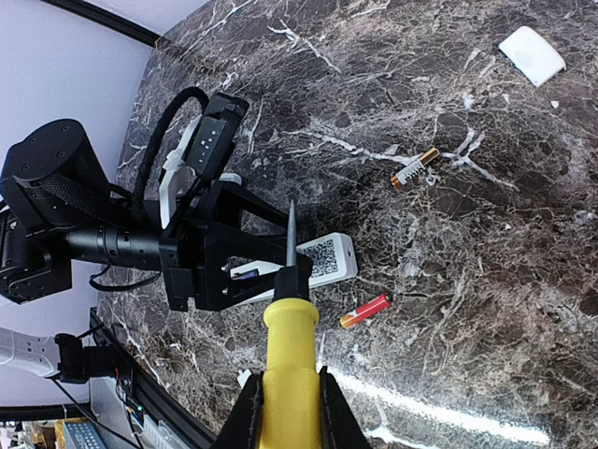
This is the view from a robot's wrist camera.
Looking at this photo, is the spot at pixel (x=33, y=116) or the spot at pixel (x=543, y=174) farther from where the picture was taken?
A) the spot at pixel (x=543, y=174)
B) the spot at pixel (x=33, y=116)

B

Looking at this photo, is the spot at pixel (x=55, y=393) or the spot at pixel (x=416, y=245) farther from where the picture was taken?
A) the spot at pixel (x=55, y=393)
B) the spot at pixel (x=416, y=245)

A

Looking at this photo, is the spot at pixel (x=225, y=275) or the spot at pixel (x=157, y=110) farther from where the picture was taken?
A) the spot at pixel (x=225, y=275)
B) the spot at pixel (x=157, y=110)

B

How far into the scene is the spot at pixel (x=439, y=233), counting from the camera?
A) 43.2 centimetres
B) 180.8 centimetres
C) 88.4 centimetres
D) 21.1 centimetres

D

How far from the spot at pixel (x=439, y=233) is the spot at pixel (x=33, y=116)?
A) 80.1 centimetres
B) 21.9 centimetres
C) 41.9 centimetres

A

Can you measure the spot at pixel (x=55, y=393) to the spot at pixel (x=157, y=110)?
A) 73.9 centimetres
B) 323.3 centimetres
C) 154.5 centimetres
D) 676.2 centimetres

A

